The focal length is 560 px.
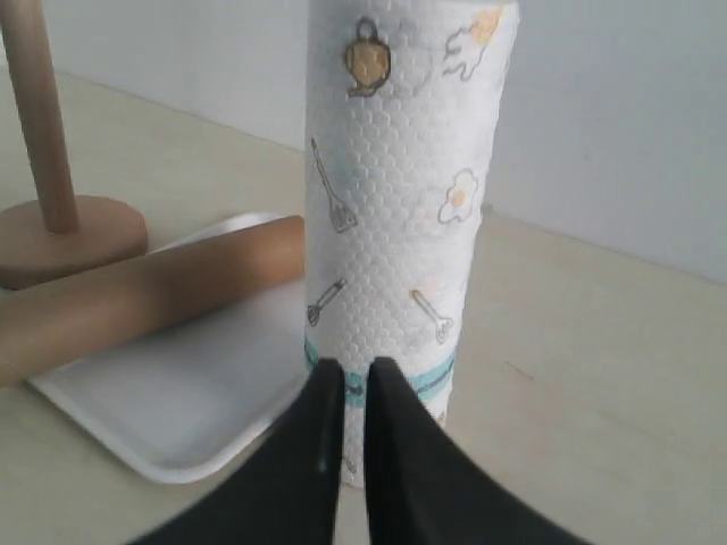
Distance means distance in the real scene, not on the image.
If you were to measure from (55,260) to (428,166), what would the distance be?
12.85 inches

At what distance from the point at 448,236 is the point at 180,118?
69.1 centimetres

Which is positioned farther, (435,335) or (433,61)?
(435,335)

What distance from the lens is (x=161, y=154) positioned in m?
0.691

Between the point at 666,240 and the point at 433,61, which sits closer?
the point at 433,61

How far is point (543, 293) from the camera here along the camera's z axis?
1.617ft

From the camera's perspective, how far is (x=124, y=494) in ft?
0.936

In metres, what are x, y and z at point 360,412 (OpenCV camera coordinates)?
(-0.001, 0.080, 0.275)

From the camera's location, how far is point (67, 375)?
35.2cm

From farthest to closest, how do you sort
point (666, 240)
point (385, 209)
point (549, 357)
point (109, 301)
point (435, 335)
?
point (666, 240)
point (549, 357)
point (109, 301)
point (435, 335)
point (385, 209)

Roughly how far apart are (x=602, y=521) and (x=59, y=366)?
0.314 m

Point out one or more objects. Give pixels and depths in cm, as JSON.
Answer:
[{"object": "roll", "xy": [403, 192], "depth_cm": 21.7}]

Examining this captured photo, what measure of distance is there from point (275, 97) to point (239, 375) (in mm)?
461

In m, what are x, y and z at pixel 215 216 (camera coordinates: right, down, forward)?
(-0.147, -0.032, 0.561)

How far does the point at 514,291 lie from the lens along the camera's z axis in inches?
19.29

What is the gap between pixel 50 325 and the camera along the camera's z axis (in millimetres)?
319

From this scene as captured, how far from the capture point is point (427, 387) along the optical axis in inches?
10.75

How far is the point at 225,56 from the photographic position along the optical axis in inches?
29.49
